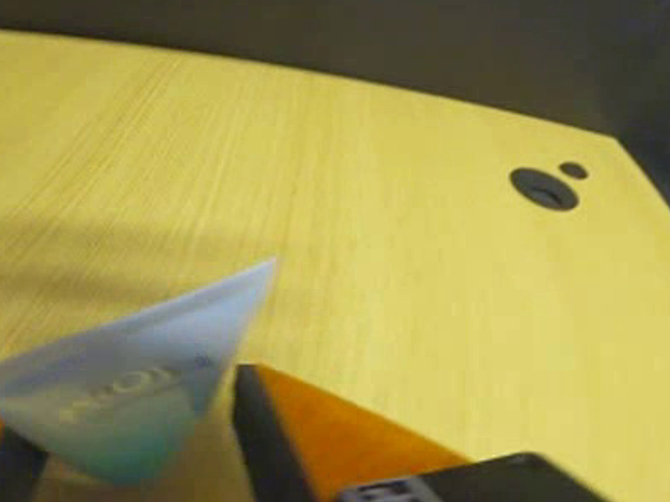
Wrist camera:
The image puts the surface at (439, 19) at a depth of 15 inches.
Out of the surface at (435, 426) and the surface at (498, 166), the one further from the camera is the surface at (498, 166).
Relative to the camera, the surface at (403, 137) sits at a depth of 15 inches.
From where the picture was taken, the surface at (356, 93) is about 17 inches away.
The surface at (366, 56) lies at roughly 17 inches from the camera.
